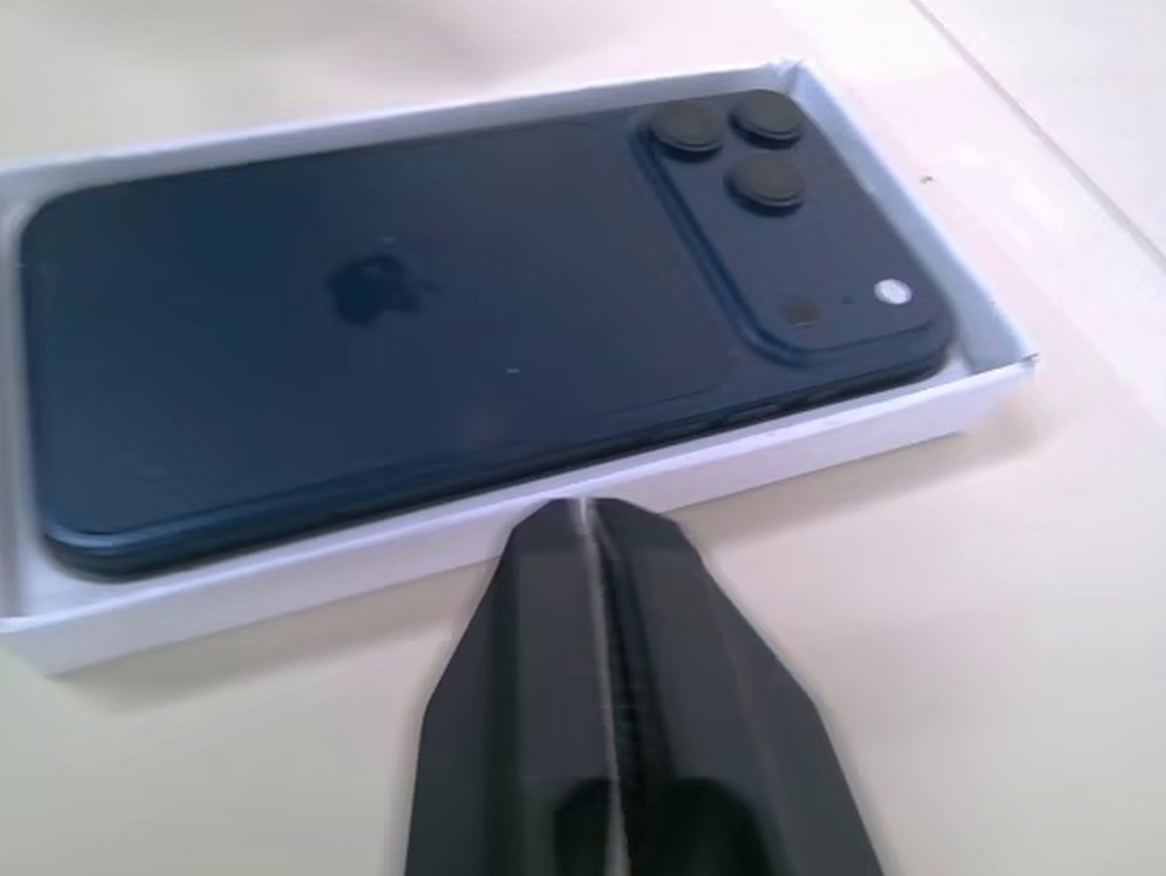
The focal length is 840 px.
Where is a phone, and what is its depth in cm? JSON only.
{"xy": [715, 289], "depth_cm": 15.1}
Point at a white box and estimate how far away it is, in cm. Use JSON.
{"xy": [64, 620], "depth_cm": 11.5}
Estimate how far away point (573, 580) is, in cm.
7.6
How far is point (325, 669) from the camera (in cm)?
13.5
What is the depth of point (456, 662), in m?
0.073
